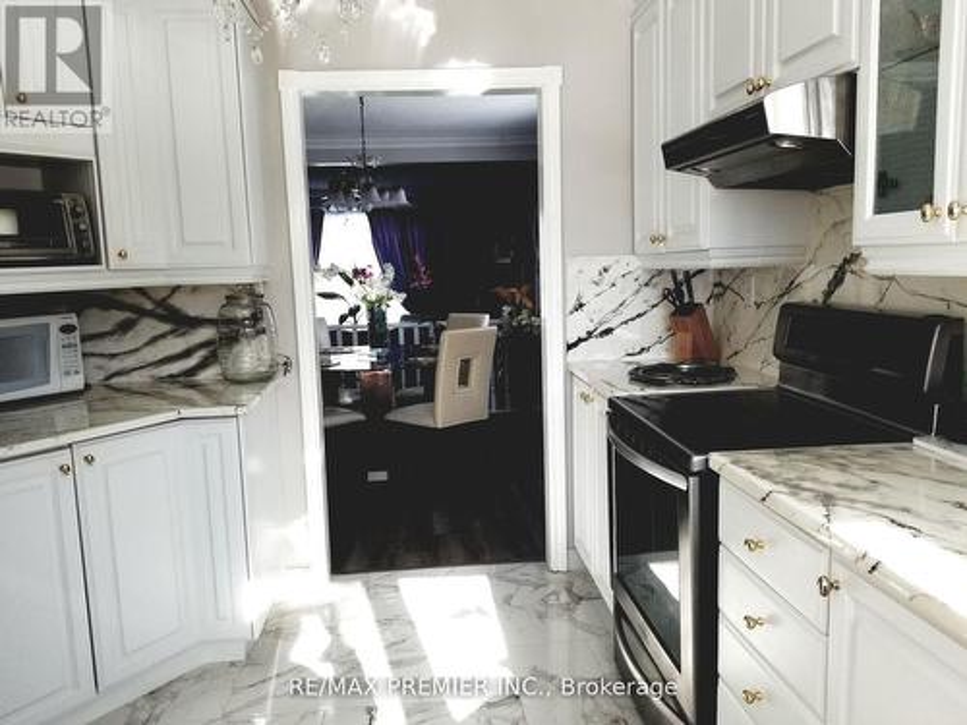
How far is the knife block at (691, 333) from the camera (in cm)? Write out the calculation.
Endpoints: (694, 303), (694, 363)
Actual size ≈ 24.0 cm
Size in the image = 363 - 303 = 60 px
Focal length ≈ 700 px
Distance = focal length × actual size / size in the image = 700 × 24.0 / 60 = 280.0 cm
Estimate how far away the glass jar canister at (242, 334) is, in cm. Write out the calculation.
Endpoints: (242, 286), (248, 382)
Actual size ≈ 37.4 cm
Size in the image = √((248 - 242)² + (382 - 286)²) = 96 px
Distance = focal length × actual size / size in the image = 700 × 37.4 / 96 = 272.7 cm
